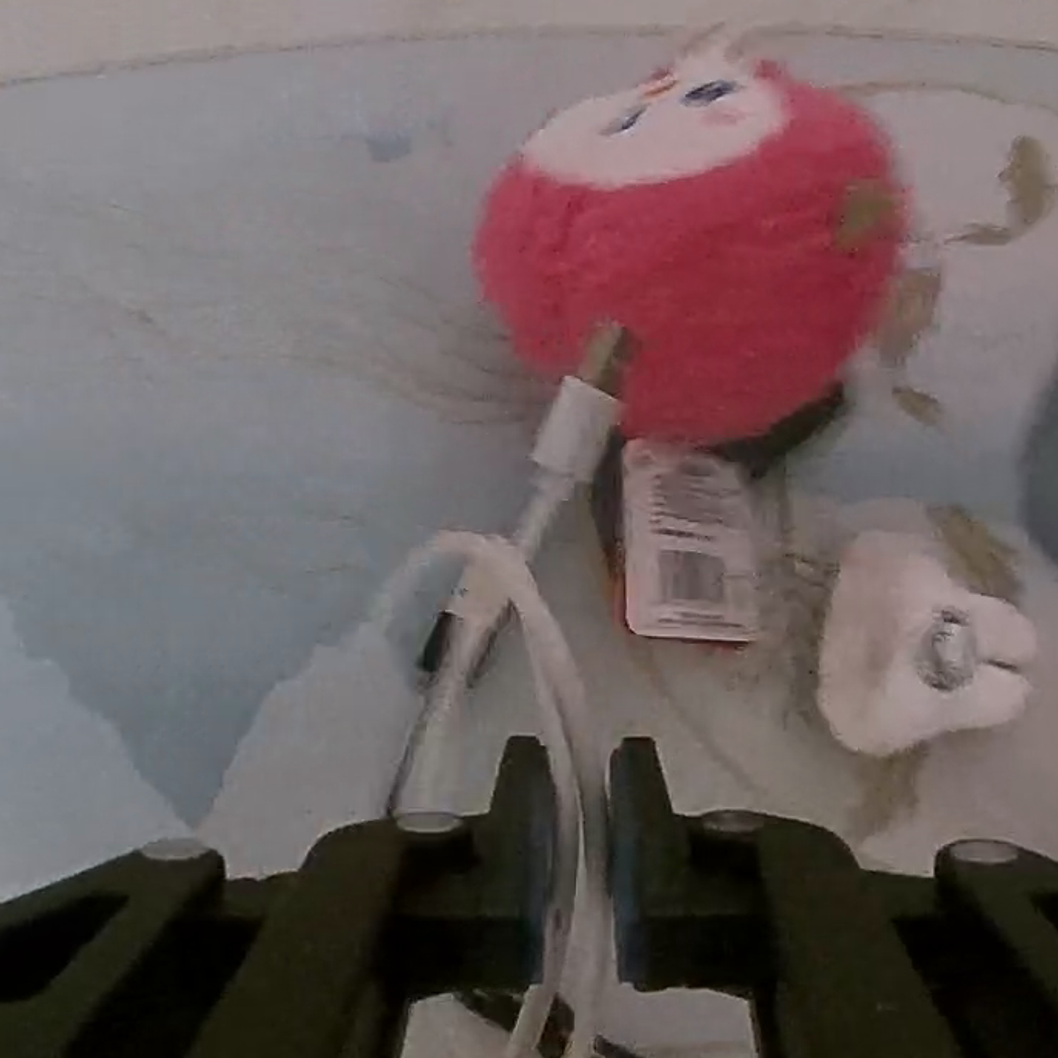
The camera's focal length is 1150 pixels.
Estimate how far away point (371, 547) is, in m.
0.280
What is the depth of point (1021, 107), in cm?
34.4
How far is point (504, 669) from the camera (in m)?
0.272
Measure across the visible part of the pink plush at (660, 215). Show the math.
True span ≈ 8.8 cm
Edge pixels: (534, 131), (858, 347)
Apparent span = √((858 − 534)² + (347 − 131)²) = 389 px
